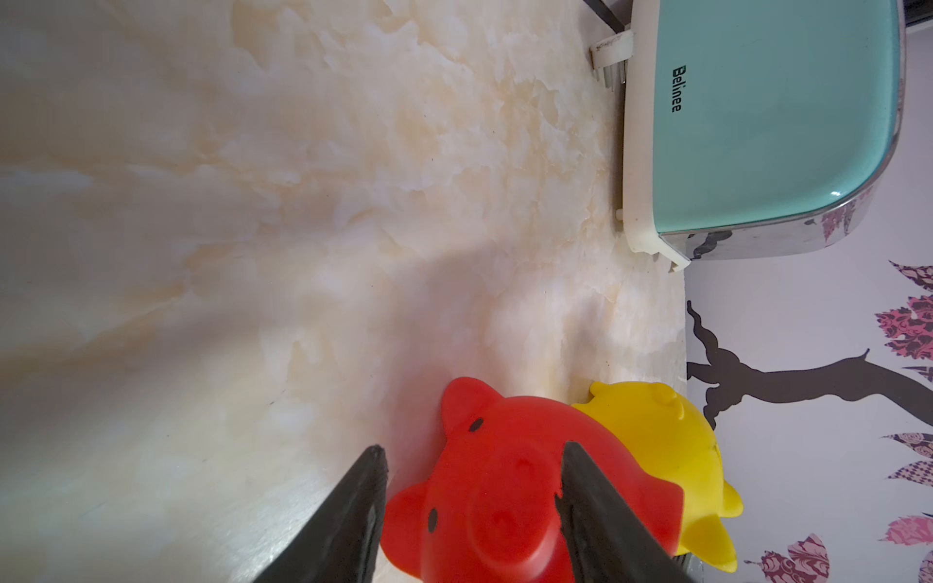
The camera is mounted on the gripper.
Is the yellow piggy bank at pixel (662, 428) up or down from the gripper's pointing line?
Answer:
In the gripper frame, pointing straight at the yellow piggy bank at pixel (662, 428) requires the gripper to move down.
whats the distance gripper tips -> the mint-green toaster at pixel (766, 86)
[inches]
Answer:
About 14.7 inches from the mint-green toaster at pixel (766, 86).
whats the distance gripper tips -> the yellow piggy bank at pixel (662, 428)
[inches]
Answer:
About 8.0 inches from the yellow piggy bank at pixel (662, 428).
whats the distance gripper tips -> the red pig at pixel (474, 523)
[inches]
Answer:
About 1.3 inches from the red pig at pixel (474, 523).
